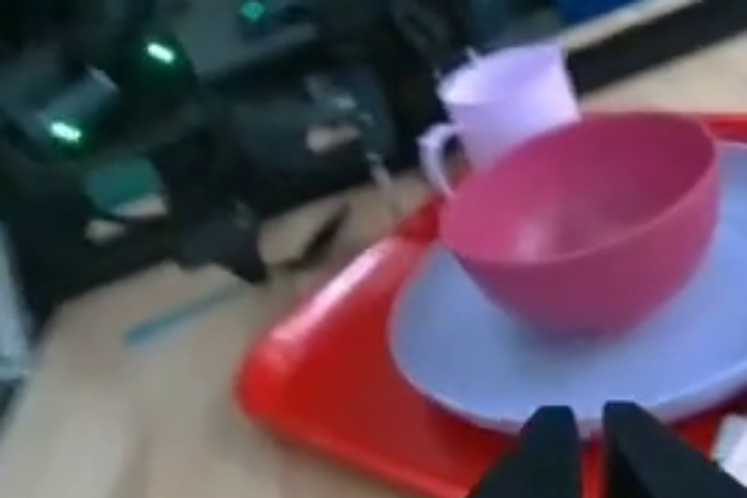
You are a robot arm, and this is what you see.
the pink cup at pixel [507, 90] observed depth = 61.0 cm.
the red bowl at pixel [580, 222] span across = 13.9 cm.
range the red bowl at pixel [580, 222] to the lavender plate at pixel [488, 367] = 10.7 cm.
